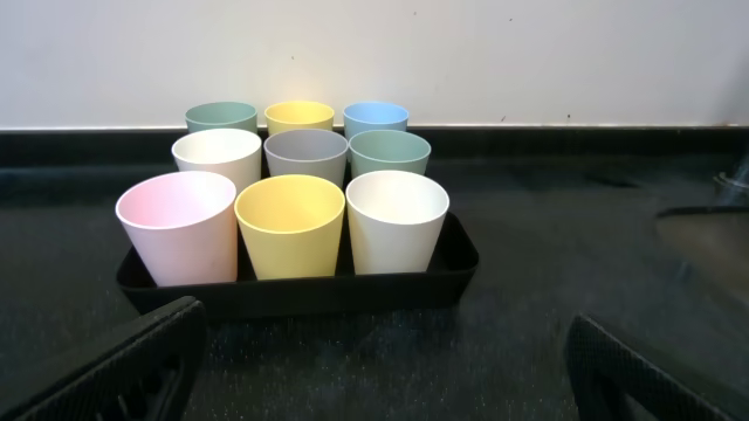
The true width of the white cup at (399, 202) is 0.063 m.
